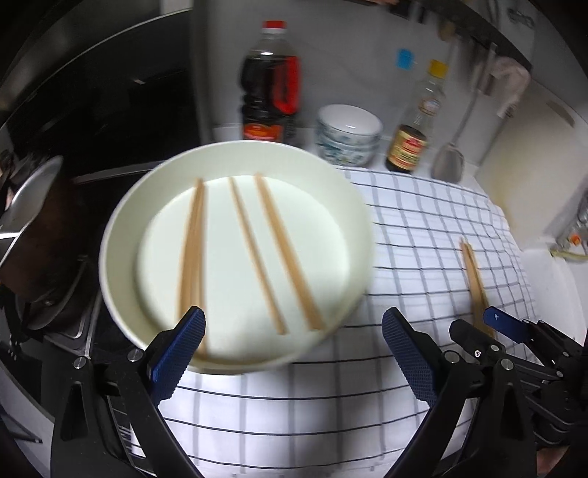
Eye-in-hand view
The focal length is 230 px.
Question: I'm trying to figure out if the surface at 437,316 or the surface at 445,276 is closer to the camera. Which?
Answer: the surface at 437,316

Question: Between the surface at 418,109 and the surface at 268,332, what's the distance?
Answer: 16.7 in

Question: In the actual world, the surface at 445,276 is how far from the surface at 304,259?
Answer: 8.9 in

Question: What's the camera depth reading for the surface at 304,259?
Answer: 10.1 in

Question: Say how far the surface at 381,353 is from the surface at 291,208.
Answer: 8.4 in

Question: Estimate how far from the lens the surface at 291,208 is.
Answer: 11.8 in

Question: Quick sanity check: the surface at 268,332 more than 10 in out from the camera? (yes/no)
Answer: no

